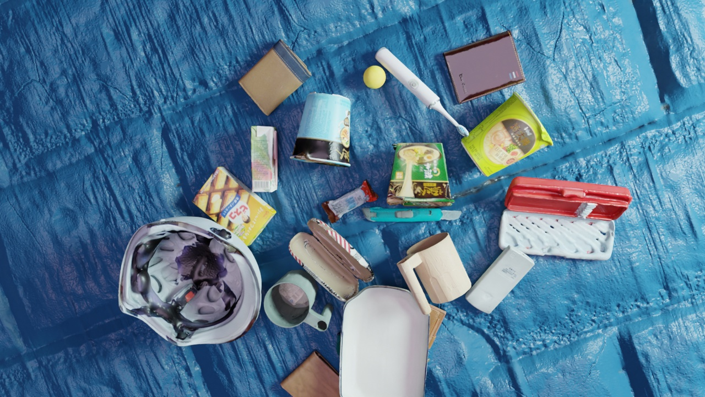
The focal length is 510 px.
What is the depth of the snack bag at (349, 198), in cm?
94.7
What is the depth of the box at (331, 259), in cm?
93.7
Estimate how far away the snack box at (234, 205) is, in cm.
97.0
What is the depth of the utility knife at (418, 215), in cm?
94.3
